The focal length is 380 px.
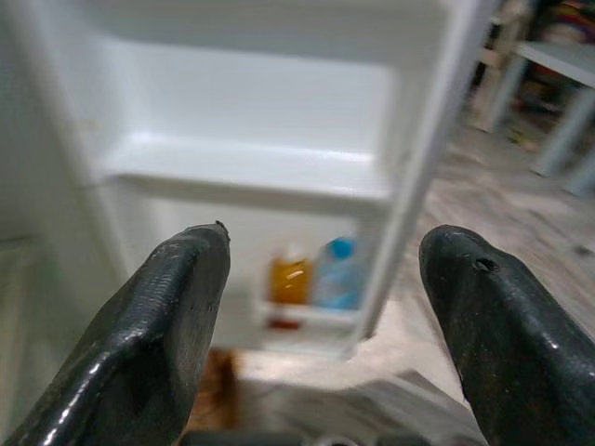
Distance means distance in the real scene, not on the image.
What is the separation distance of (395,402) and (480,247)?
91.5cm

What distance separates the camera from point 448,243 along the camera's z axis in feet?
0.28

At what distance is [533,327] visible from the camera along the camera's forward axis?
61mm

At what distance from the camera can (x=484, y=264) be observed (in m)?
0.07

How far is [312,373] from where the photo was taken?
35.44 inches

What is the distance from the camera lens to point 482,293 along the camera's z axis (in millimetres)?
74

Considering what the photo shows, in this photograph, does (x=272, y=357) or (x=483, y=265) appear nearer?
(x=483, y=265)

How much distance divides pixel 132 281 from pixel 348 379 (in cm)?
91.9

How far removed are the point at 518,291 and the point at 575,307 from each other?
4.294 feet

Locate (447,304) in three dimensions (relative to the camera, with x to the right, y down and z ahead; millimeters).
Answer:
(34, 19, 88)

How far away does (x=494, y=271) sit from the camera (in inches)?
2.81

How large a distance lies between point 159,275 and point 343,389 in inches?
35.92

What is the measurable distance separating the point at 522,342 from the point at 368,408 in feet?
2.98

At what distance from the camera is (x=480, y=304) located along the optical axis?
2.93 inches

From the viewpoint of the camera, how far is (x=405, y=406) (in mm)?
869

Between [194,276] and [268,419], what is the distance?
885 mm

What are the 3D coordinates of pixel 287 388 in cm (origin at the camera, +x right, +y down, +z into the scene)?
(-3.0, 39.1, 87.8)

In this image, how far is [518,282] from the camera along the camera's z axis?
0.07m

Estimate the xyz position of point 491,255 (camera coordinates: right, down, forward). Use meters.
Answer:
(0.038, 0.007, 0.074)
